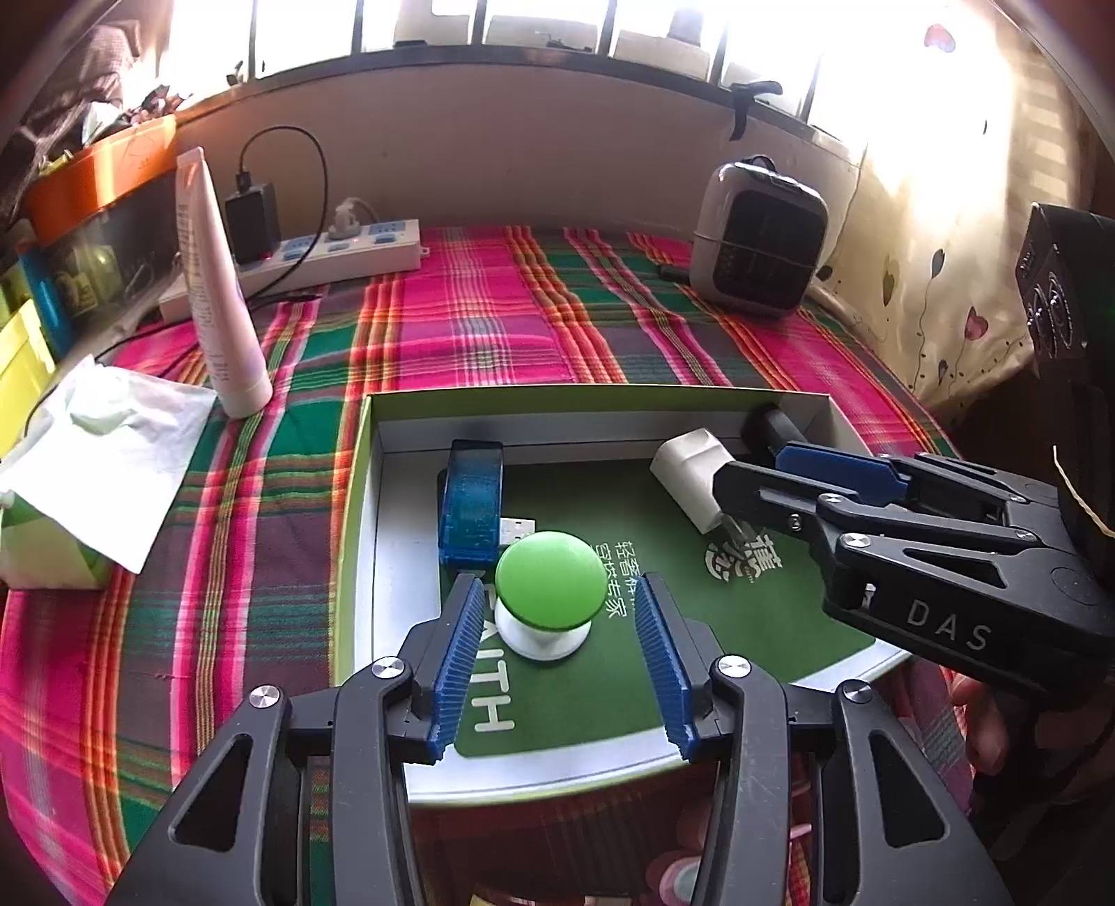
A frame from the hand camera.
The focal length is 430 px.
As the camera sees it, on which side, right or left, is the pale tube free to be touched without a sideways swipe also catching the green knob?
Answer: Left
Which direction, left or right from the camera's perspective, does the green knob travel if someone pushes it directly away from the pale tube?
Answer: Right
